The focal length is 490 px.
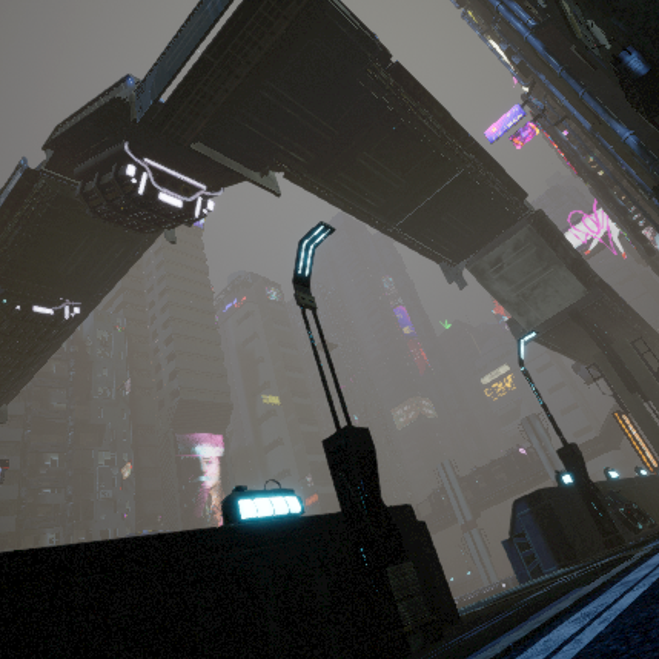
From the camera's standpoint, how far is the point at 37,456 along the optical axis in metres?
59.3

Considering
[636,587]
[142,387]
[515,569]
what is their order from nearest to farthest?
1. [636,587]
2. [515,569]
3. [142,387]

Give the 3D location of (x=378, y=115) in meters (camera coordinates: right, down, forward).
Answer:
(1.71, -7.46, 16.30)

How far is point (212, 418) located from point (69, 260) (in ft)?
183

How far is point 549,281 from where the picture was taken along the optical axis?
26.9m

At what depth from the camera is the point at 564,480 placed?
53.0ft

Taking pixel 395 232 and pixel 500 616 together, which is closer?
pixel 500 616

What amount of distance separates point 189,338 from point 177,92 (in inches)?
2677

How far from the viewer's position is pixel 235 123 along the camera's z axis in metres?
15.2

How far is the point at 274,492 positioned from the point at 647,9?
9.17 m

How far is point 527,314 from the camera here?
93.1ft

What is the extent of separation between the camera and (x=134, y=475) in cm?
6953

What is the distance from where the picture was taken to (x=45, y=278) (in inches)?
903

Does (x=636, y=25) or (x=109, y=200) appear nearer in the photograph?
(x=636, y=25)

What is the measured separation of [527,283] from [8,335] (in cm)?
2633

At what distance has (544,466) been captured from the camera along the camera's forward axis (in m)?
60.8

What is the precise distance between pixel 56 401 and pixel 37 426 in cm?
324

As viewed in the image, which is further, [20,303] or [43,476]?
[43,476]

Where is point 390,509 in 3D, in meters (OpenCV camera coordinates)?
(1.14, 3.17, 9.17)

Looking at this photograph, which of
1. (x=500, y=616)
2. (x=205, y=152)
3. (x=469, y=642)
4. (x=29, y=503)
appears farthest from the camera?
(x=29, y=503)

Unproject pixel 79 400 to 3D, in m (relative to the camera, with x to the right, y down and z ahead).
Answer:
(-33.12, 8.90, 69.47)

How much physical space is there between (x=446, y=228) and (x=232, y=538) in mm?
19080

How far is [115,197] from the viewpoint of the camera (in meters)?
17.1
